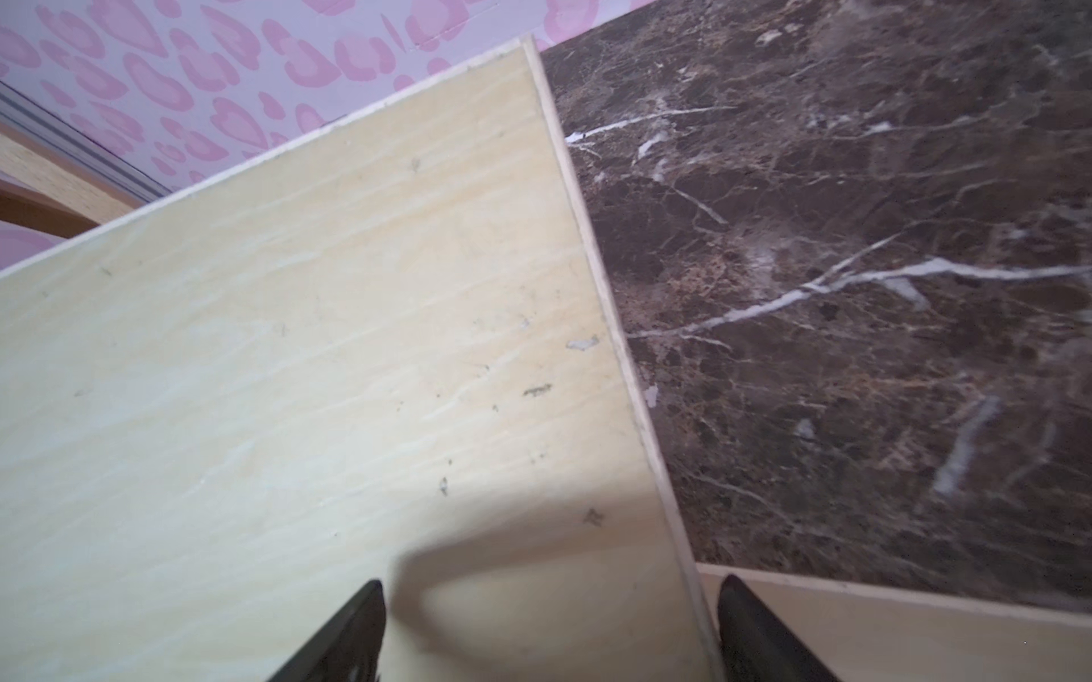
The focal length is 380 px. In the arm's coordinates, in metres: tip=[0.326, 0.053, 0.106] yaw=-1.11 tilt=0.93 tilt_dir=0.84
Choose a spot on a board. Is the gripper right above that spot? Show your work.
Board: pixel (320, 385)
Where the gripper would land: (561, 563)
Gap right in the image ~ -0.056 m
Gap up in the image ~ 0.040 m
Image right, in the arm's axes = (cos(yaw), sin(yaw)) = (cos(-1.11), sin(-1.11)) = (0.445, -0.896)
Image up, in the arm's axes = (-sin(yaw), cos(yaw)) = (0.896, 0.445)
Move = gap right * image right + gap up * image up = -0.056 * (0.445, -0.896) + 0.040 * (0.896, 0.445) = (0.011, 0.068) m
New position = tip + move = (0.326, 0.053) + (0.011, 0.068) = (0.337, 0.121) m
Length of the move = sqrt(0.011**2 + 0.068**2) = 0.069 m
Lined up (within 0.02 m)? 0.069 >= 0.02, so no
